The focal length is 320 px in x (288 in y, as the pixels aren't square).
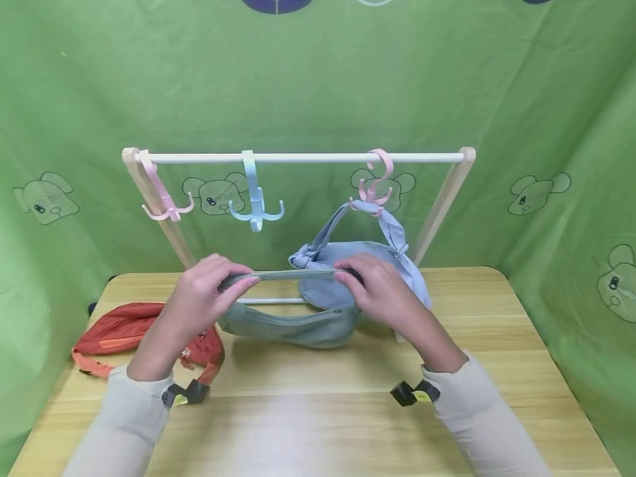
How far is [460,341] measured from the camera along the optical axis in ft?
2.291

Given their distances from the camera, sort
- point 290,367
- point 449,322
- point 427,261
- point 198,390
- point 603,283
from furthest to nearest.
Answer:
point 427,261 → point 449,322 → point 290,367 → point 603,283 → point 198,390

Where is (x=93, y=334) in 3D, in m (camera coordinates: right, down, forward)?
(-0.465, 0.222, 0.660)

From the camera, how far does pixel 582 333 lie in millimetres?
606

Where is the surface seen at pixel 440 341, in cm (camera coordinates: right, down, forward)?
(14.6, 13.6, 38.4)

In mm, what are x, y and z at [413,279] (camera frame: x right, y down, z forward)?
(168, 80, 562)

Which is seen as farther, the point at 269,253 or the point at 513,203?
the point at 269,253

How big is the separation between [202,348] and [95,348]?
0.703 feet

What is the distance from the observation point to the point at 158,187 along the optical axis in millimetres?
430

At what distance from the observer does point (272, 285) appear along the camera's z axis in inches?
31.59

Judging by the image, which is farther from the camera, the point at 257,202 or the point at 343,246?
the point at 343,246

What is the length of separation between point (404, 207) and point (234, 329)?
0.415m

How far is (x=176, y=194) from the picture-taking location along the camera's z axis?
58.9cm

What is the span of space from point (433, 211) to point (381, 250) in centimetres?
12.1

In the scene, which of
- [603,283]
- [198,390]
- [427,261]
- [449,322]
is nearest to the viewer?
[198,390]

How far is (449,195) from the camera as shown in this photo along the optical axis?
45.7cm

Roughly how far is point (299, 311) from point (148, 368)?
40.1 centimetres

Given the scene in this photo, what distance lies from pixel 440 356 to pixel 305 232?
42.5cm

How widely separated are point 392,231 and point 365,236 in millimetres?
259

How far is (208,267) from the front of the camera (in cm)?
39.1

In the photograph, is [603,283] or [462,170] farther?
[603,283]

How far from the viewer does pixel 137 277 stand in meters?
0.775

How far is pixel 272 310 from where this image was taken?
2.425ft
